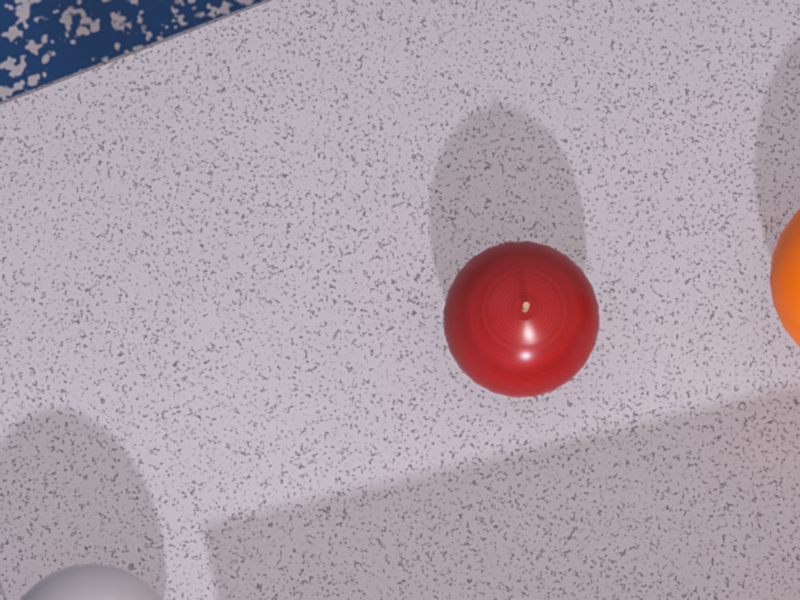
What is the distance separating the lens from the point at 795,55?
3.059 feet

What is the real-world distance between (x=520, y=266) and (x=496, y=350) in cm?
3.4

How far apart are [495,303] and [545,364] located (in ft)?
0.100

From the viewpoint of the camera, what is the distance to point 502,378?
2.852 ft

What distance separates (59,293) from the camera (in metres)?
0.919

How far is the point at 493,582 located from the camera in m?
0.901

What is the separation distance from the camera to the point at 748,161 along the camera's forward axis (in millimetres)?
926

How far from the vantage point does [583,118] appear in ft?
3.047

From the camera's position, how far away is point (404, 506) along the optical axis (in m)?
0.906

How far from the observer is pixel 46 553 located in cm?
90.3

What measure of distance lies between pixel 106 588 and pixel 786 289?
0.928 ft

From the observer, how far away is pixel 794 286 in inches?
34.02

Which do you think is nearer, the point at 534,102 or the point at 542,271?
the point at 542,271

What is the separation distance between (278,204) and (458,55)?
9.7cm

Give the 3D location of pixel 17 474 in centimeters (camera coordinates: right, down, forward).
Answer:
(-15.4, 7.0, 90.8)

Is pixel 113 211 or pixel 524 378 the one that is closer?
pixel 524 378

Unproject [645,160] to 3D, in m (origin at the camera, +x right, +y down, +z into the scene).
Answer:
(0.101, -0.057, 0.926)

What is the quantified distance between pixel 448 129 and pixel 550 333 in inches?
4.46

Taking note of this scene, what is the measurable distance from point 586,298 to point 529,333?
29 millimetres

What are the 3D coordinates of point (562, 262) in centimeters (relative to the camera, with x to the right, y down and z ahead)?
(6.3, -1.5, 87.3)
